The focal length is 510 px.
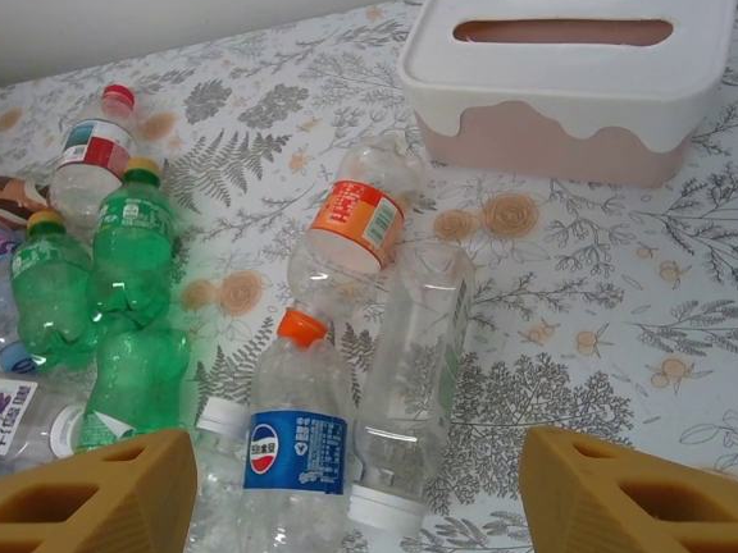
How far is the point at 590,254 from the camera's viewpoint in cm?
33.7

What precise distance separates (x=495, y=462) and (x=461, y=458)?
19 millimetres

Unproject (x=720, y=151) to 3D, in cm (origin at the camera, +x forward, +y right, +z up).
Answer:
(34.3, 23.7, 8.4)

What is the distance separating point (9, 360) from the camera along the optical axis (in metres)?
0.407

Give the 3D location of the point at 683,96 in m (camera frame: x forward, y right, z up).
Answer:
(0.270, 0.167, 0.096)

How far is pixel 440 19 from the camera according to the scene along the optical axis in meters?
0.356

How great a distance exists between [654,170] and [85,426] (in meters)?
0.399

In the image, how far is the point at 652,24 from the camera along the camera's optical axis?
0.306 metres

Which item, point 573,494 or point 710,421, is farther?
point 710,421

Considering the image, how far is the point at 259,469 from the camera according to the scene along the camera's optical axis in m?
0.278

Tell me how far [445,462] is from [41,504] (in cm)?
26.2

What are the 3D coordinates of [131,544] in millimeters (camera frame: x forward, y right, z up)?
(69, -33, -37)

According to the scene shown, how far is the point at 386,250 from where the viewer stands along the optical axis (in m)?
0.350

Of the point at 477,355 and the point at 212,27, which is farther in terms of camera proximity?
the point at 212,27

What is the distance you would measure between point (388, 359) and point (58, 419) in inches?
9.61

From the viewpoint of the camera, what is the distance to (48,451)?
0.348 meters

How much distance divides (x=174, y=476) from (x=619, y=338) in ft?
0.949

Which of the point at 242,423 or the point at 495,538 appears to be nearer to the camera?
the point at 495,538

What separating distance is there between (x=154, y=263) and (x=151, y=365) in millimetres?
95

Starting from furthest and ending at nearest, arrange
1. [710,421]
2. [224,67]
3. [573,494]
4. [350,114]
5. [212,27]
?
[212,27]
[224,67]
[350,114]
[710,421]
[573,494]

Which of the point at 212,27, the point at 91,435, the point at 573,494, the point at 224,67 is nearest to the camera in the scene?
the point at 573,494

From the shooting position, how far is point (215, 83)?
54.1 centimetres

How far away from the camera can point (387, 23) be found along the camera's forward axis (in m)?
0.503
